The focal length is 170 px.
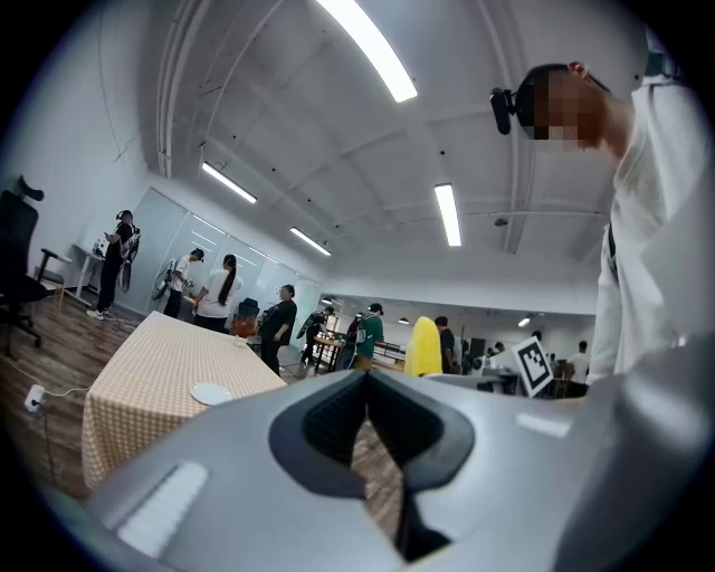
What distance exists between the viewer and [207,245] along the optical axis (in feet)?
9.669

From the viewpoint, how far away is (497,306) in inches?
109.22

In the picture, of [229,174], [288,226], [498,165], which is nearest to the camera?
[498,165]

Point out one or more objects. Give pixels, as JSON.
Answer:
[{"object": "corn", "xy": [421, 346]}, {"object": "small white plate", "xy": [209, 392]}, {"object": "table", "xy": [140, 374]}]

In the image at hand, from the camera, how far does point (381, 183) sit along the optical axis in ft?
9.467

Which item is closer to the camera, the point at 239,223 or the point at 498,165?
the point at 498,165

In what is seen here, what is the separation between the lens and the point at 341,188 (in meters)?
3.230

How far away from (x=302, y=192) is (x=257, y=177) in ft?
3.478

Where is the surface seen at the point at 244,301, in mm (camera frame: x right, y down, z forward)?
(-2810, 411, 3600)

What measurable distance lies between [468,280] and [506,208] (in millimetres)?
1629

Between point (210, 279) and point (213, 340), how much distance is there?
1.397m

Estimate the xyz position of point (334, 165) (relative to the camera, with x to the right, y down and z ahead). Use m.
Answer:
(-0.461, -2.125, 2.645)

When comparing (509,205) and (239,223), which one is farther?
(239,223)

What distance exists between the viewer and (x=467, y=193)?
245.5 centimetres

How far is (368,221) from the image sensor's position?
4069 millimetres

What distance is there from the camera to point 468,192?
2420 mm

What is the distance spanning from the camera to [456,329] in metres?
6.057

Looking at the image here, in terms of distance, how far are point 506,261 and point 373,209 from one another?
3.110 m
